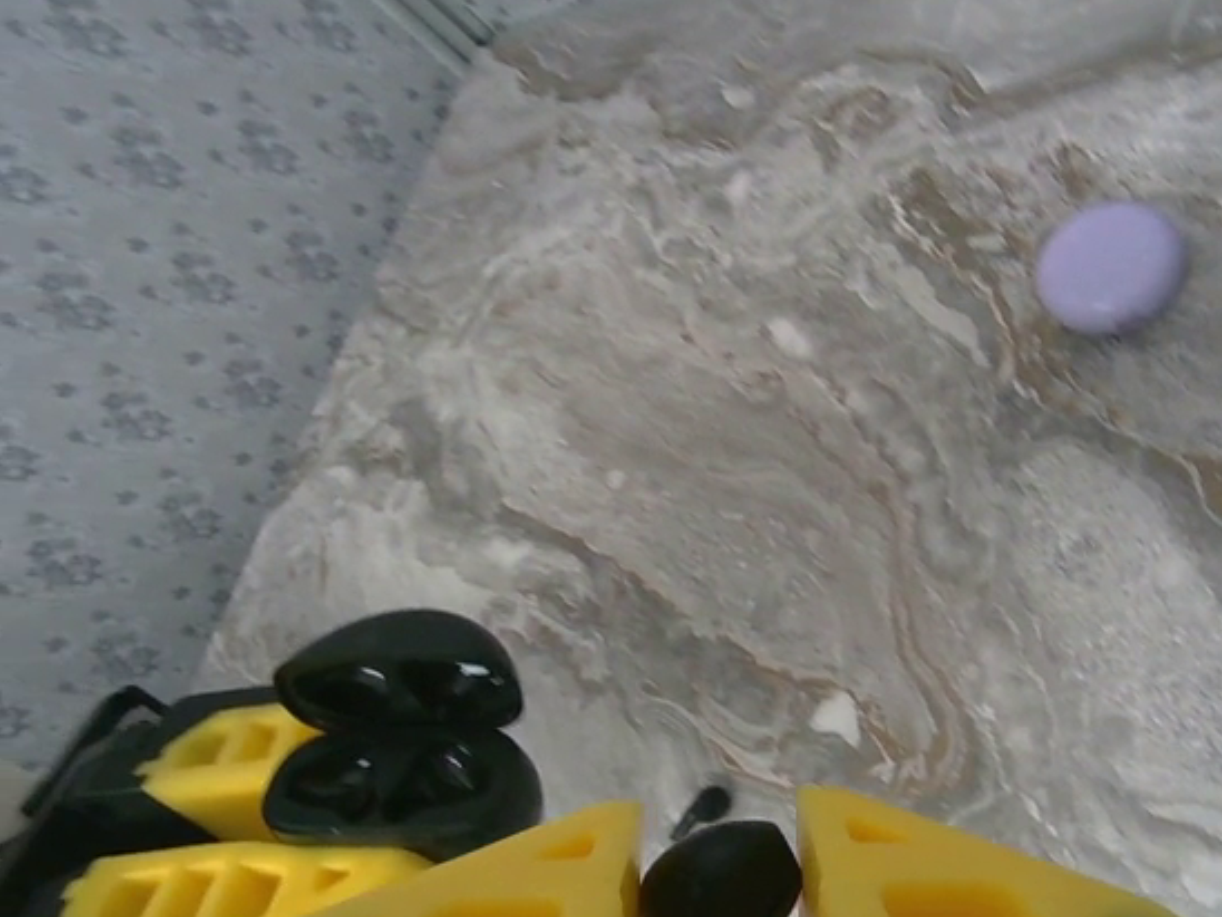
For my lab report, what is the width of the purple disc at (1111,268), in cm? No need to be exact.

5 cm

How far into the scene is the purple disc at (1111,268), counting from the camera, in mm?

307 mm

